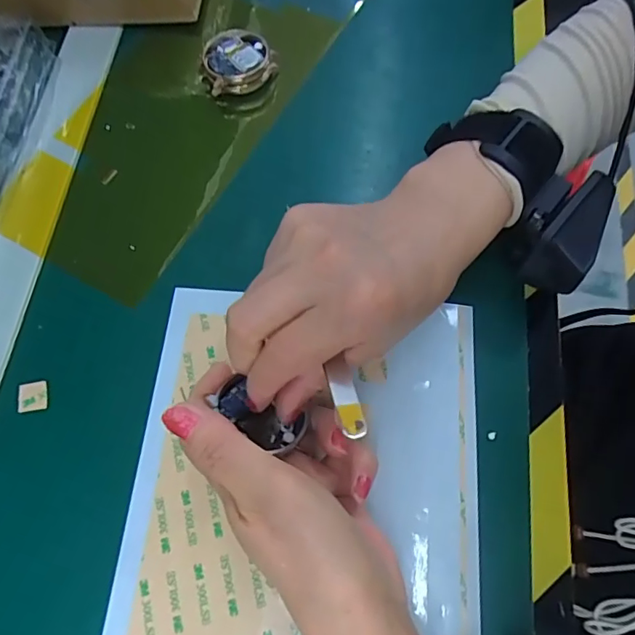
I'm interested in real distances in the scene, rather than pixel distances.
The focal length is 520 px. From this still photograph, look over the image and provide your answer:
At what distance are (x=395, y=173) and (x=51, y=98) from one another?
24.0 centimetres

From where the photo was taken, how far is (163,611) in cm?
24.2

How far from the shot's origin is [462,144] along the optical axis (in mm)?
255

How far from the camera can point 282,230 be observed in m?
0.22

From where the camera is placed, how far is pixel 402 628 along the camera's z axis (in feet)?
0.61

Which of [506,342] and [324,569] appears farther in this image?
[506,342]

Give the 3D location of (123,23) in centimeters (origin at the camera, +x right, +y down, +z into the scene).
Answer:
(-13.9, -21.1, 37.3)

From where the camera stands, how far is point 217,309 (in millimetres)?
296

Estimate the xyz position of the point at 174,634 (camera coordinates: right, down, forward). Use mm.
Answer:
(-65, 145, 238)

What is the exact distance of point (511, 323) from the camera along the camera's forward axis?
0.29 meters

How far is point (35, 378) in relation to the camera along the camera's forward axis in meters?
0.29

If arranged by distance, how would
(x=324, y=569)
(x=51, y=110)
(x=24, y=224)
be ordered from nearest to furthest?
(x=324, y=569) < (x=24, y=224) < (x=51, y=110)

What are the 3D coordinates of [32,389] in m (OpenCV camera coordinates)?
(-0.155, 0.039, 0.283)

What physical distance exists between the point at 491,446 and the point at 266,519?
133 mm

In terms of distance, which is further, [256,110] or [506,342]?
[256,110]

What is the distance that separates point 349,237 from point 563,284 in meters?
0.12

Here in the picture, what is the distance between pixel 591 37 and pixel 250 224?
20.7 centimetres

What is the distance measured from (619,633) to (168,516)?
0.28m

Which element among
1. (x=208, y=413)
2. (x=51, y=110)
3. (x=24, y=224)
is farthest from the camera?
(x=51, y=110)

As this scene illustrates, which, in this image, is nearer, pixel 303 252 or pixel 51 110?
pixel 303 252

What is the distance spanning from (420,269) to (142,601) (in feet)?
0.65

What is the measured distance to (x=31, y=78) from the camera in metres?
0.35

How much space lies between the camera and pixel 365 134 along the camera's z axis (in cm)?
33.6
